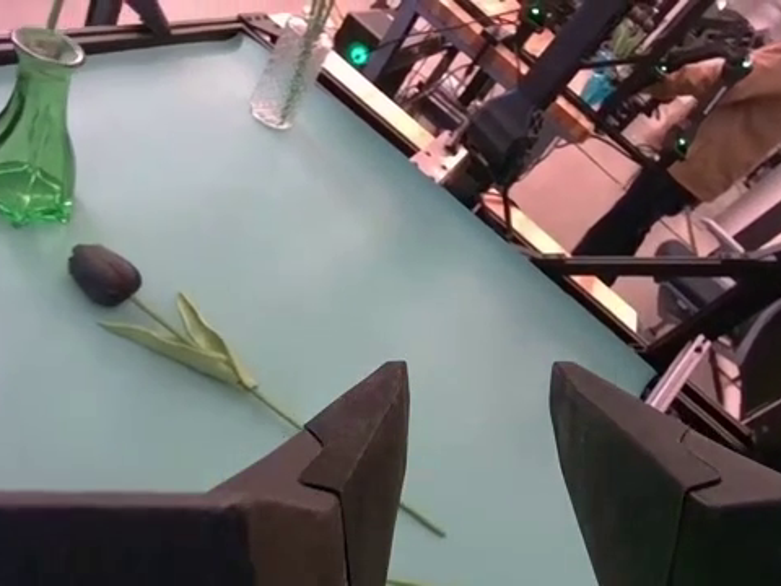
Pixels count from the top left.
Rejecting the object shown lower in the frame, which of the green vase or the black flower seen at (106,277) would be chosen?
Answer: the green vase
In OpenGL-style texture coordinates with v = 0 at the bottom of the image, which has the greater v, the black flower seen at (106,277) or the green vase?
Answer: the green vase
